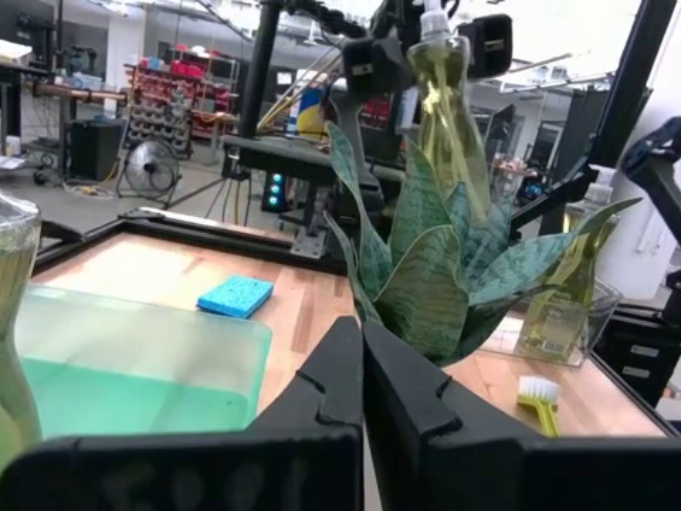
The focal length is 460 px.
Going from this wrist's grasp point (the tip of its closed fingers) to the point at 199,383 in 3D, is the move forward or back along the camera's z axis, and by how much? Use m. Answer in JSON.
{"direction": "forward", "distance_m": 0.268}

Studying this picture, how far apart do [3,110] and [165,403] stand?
12.914 feet

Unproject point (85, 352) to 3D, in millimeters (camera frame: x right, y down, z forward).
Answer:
(-208, 80, 365)

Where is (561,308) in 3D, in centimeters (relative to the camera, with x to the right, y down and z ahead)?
(27.5, 6.7, 58.0)

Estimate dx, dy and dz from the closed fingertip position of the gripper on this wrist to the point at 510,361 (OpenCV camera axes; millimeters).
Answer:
(202, 110, 459)

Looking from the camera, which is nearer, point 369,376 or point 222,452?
point 222,452

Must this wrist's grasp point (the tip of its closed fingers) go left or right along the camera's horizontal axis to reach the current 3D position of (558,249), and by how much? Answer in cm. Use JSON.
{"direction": "right", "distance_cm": 10.6}

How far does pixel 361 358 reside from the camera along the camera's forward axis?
0.084 meters

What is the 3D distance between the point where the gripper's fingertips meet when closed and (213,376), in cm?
31.0

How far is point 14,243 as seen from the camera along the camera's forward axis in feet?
0.528

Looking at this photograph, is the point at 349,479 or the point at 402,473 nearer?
the point at 349,479

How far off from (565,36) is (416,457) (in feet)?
15.797

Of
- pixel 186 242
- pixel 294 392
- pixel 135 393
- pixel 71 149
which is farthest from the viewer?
pixel 71 149

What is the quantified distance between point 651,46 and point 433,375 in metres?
0.739

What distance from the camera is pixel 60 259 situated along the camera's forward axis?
605 mm

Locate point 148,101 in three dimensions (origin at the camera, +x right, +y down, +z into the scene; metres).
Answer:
(-1.584, -1.267, 3.719)

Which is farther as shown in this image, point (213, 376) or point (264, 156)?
point (264, 156)

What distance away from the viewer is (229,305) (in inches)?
21.49

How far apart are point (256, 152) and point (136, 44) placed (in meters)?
3.695

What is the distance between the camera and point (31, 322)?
1.206ft

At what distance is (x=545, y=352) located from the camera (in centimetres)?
60.1

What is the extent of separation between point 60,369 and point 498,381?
43.3 cm

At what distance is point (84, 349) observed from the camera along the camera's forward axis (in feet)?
1.198

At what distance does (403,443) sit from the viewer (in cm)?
6.9

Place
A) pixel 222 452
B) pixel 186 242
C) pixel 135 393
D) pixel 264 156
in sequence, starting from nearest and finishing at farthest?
pixel 222 452 < pixel 135 393 < pixel 186 242 < pixel 264 156

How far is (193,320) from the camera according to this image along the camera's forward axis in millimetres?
400

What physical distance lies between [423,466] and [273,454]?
0.108ft
